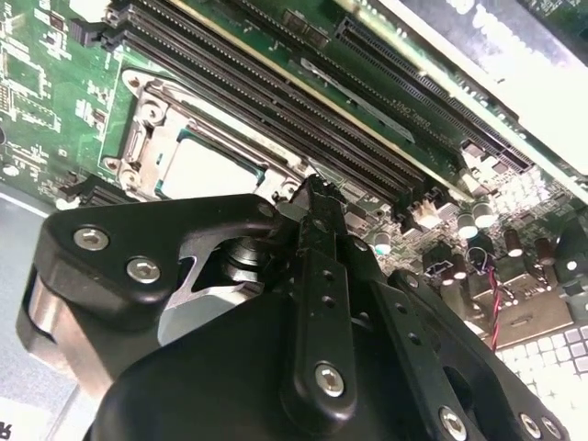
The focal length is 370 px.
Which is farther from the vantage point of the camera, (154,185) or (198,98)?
(154,185)

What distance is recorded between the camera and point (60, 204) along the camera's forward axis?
193 millimetres

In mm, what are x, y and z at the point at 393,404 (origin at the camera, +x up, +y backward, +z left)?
(-36, -70, -20)

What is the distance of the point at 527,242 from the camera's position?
176 millimetres

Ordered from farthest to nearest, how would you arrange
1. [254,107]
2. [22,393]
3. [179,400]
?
[22,393] > [254,107] > [179,400]

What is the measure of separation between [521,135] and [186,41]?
0.375 feet

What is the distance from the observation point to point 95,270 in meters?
0.065

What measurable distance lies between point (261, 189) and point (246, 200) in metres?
0.065

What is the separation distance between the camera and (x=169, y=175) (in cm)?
17.6

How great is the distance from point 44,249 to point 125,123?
0.118 metres

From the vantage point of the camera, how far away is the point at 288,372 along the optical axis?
63 millimetres

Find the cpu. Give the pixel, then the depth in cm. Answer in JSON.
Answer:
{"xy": [207, 165], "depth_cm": 16.7}

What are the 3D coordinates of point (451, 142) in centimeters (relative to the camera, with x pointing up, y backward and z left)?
(3.1, -14.6, -6.4)

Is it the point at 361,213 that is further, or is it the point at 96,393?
the point at 361,213

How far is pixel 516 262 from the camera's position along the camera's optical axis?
17.5cm

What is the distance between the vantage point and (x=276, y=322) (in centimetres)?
7.8

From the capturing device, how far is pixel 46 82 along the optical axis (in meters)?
0.160

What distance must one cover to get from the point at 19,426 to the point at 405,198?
0.672 ft
